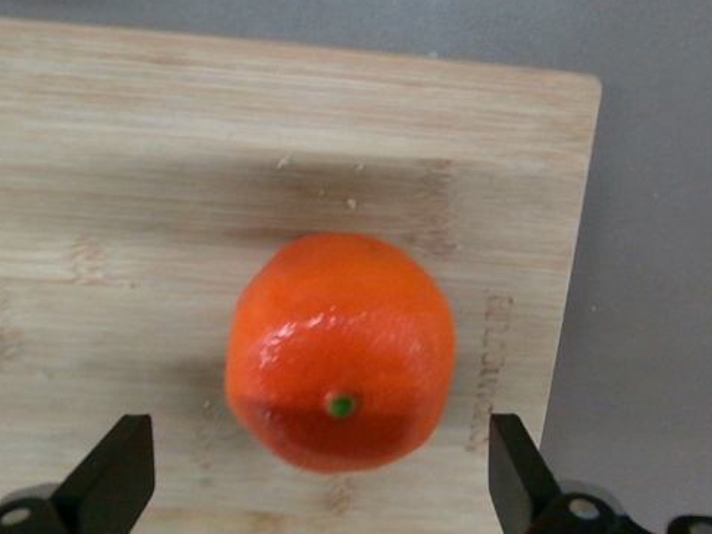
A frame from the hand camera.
Which one's nearer, the orange or the wooden cutting board?

The orange.

What's the orange's width?

6.9 cm.

